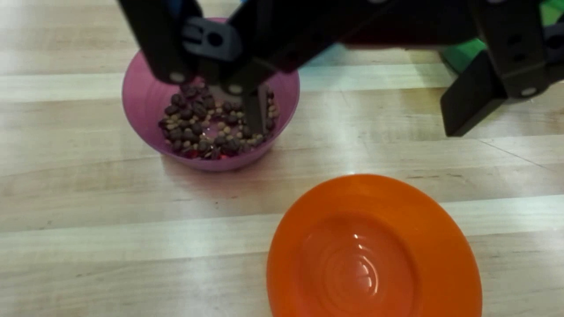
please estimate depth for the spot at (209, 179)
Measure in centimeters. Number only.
29.3
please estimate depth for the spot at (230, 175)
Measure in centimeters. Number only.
29.6
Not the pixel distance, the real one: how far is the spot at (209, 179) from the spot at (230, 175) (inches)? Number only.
0.8
